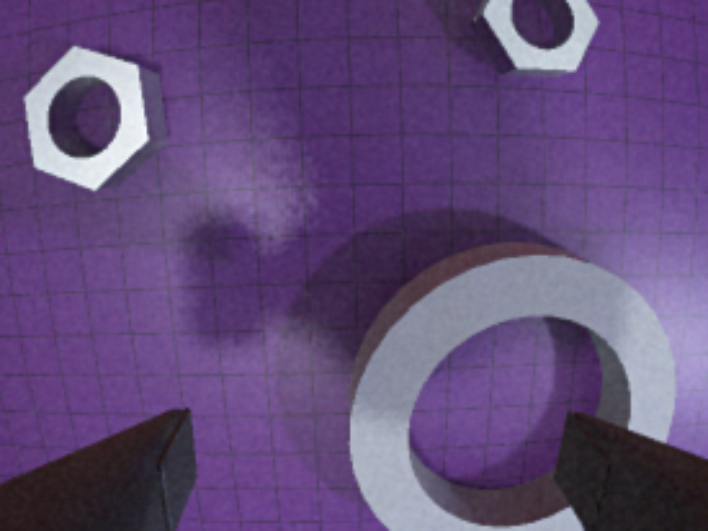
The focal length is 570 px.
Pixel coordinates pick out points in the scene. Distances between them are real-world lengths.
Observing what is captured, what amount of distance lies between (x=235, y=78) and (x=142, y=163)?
4.0 cm

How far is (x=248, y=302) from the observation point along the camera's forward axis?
18.2 centimetres

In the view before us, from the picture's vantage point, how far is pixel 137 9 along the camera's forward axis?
16.2 centimetres

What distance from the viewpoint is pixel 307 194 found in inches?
6.93

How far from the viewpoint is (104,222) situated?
0.576ft

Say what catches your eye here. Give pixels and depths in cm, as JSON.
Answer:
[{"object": "nut", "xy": [63, 119], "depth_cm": 15.9}]

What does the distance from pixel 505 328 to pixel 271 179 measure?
0.301ft

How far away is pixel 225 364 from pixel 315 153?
0.076 metres

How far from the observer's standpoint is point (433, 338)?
161 millimetres

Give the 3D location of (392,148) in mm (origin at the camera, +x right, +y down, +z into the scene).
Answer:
(12, -37, 174)

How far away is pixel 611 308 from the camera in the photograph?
6.32 inches

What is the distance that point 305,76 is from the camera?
16.9 cm

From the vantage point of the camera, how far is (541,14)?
0.166m

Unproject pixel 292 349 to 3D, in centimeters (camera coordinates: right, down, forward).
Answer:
(-2.1, 2.8, 18.6)
